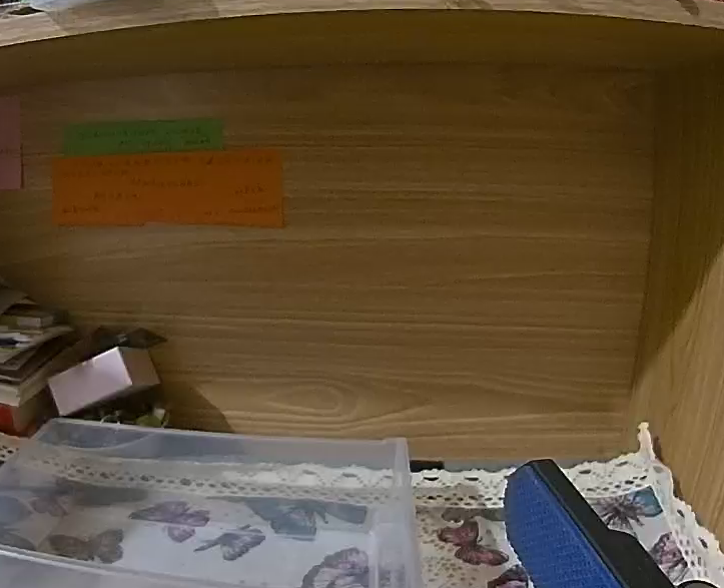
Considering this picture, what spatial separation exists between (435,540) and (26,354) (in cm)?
34.1

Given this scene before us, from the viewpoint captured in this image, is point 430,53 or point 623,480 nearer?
point 430,53

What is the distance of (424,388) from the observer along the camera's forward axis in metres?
0.530

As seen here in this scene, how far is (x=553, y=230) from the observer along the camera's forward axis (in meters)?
0.495

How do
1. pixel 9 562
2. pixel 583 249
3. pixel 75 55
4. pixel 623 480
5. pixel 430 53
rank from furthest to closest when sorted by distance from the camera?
1. pixel 583 249
2. pixel 623 480
3. pixel 430 53
4. pixel 75 55
5. pixel 9 562

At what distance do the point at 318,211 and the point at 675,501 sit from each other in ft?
1.155

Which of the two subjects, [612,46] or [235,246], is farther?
[235,246]

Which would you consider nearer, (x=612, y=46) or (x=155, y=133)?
(x=612, y=46)

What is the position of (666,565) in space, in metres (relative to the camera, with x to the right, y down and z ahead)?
(0.222, 0.184, 0.368)

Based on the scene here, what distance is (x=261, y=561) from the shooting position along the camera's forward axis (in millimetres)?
381

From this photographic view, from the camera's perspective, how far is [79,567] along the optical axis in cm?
25.6

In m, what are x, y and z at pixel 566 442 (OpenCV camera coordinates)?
(0.192, 0.134, 0.540)

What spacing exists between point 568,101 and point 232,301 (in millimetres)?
325

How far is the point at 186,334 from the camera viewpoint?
0.520 metres

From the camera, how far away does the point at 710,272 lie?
15.31 inches

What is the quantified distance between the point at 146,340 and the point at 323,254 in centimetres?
16.8

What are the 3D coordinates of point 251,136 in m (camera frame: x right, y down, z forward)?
(-0.086, -0.126, 0.479)

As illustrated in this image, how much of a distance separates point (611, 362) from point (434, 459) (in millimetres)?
182

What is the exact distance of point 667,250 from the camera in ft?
1.498

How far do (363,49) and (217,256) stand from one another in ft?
0.701

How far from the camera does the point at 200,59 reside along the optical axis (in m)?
0.392

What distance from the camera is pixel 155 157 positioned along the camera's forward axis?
0.483 metres

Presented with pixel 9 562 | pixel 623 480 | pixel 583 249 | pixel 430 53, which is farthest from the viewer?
pixel 583 249
